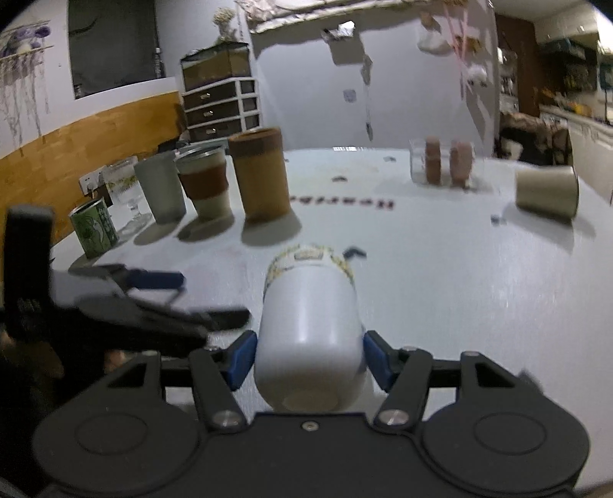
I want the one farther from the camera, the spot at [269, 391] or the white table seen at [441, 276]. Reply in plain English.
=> The white table seen at [441, 276] is further away.
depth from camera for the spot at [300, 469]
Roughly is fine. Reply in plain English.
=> 42 millimeters from the camera.
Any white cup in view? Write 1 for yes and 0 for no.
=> 1
